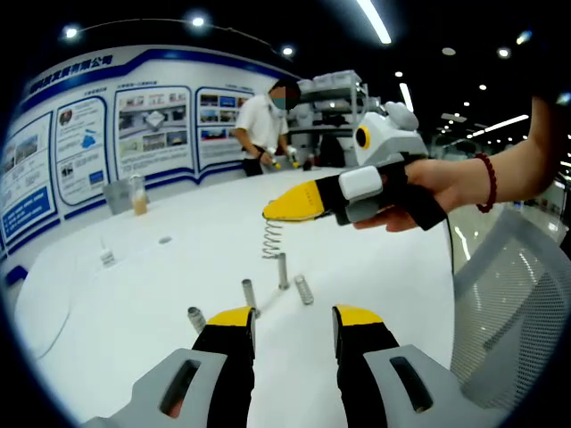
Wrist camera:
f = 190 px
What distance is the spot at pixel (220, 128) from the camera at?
The spot at pixel (220, 128) sits about 216.2 cm away.
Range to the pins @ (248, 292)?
Its depth is about 19.9 cm.
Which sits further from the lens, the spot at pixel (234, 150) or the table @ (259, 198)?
The spot at pixel (234, 150) is farther.
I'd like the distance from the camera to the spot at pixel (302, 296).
It's about 24.5 cm away.
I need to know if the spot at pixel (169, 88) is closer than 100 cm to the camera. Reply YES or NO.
NO.
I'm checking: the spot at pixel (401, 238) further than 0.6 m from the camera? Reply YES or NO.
NO.
